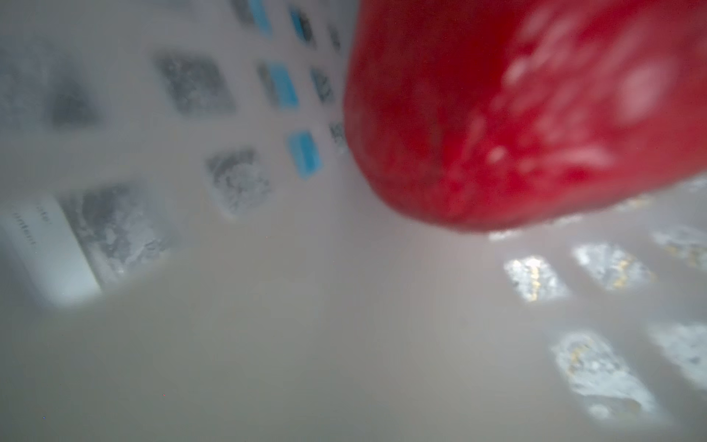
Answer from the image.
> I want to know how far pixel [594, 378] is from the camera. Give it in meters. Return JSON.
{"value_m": 0.085}
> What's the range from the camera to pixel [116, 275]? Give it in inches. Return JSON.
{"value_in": 5.0}
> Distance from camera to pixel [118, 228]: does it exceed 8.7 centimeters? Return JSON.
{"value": true}
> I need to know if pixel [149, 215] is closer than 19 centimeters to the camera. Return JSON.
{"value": true}
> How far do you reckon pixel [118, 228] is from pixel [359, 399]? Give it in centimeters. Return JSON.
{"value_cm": 13.6}
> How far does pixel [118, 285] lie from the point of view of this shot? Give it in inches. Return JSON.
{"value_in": 5.0}
